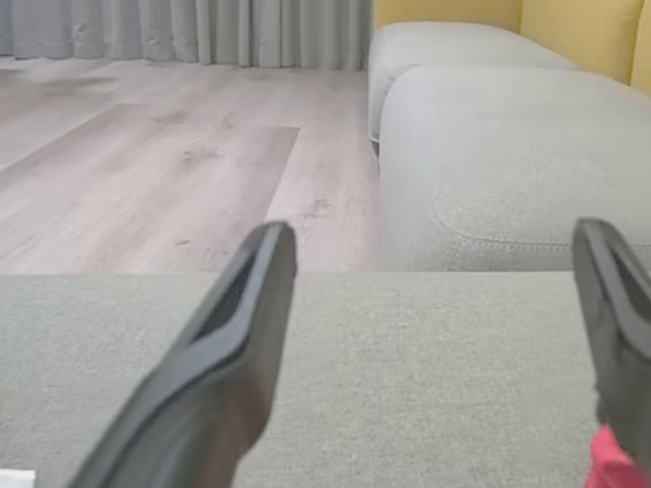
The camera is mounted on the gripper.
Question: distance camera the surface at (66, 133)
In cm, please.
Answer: Approximately 233 cm

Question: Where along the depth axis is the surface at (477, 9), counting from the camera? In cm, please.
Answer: Approximately 274 cm

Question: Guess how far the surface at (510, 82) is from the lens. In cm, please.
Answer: Approximately 132 cm

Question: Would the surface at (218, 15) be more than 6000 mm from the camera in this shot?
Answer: Nope

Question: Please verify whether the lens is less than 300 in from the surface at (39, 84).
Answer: Yep

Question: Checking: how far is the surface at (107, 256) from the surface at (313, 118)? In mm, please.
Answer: Approximately 1301 mm

